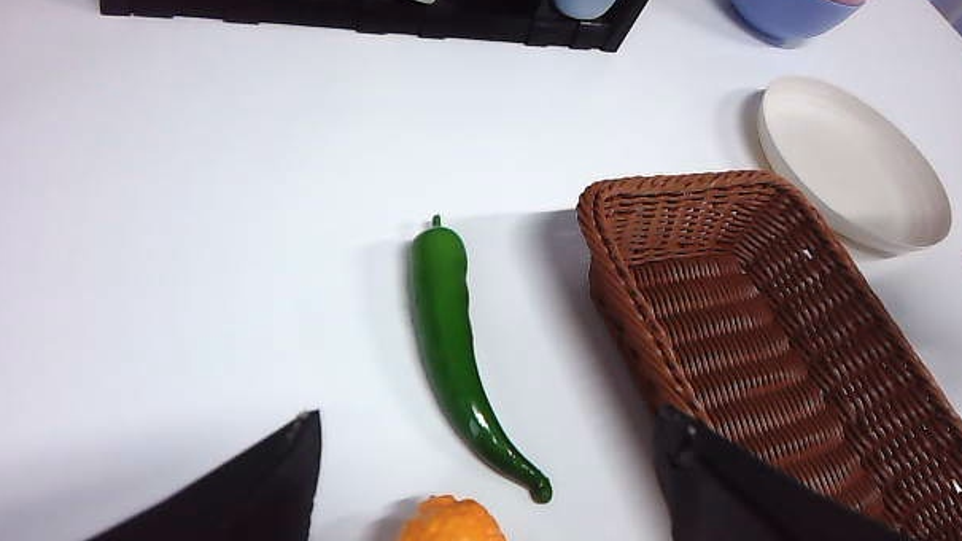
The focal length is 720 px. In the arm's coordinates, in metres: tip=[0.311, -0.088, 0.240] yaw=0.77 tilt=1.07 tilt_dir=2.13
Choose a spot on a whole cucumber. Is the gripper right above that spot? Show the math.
Whole cucumber: pixel (458, 358)
Spot straight below the gripper: below the picture
Gap right in the picture ≈ 0.054 m
Gap up in the picture ≈ 0.146 m
Picture right, in the arm's axes = (cos(yaw), sin(yaw)) = (cos(0.77), sin(0.77)) = (0.718, 0.696)
Picture up, in the arm's axes = (-sin(yaw), cos(yaw)) = (-0.696, 0.718)
Move = gap right × picture right + gap up × picture up = 0.054 × (0.718, 0.696) + 0.146 × (-0.696, 0.718) = (-0.063, 0.142) m
Target = tip + move = (0.311, -0.088) + (-0.063, 0.142) = (0.248, 0.054) m
Distance to move = √((-0.063)² + 0.142²) = 0.155 m
Lined up (within 0.02 m)? 0.155 ≥ 0.02, so no
